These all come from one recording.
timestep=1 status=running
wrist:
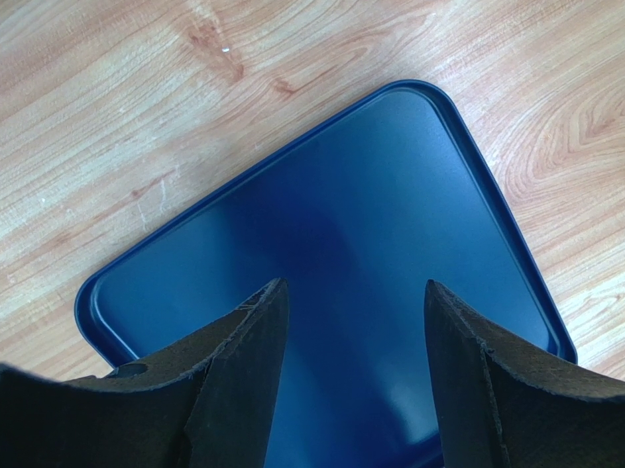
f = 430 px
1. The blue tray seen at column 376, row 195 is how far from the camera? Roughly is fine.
194mm
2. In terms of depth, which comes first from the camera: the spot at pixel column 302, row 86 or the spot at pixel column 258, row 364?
the spot at pixel column 258, row 364
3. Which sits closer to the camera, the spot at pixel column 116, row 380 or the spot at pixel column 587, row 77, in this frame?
the spot at pixel column 116, row 380
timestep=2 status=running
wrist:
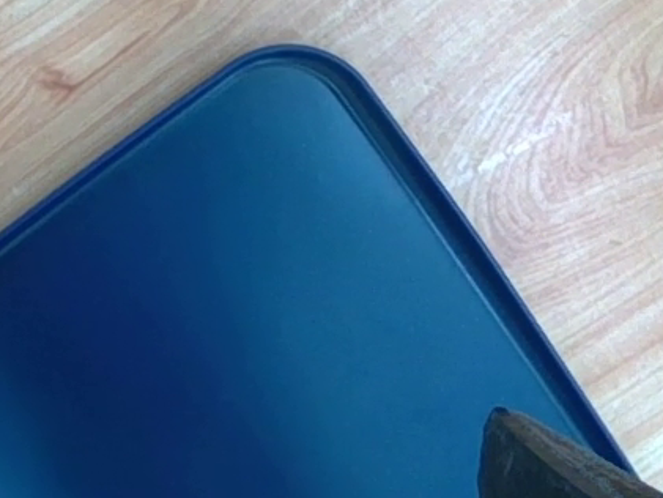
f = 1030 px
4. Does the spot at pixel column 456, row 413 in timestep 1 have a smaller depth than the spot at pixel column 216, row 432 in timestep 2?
yep
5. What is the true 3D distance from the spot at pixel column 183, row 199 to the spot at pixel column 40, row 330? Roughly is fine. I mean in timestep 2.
47mm
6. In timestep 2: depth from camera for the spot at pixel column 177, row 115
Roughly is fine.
239mm
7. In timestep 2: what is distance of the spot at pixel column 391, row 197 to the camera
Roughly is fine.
254mm
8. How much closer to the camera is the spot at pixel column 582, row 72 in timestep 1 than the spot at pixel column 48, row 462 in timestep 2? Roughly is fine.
60mm
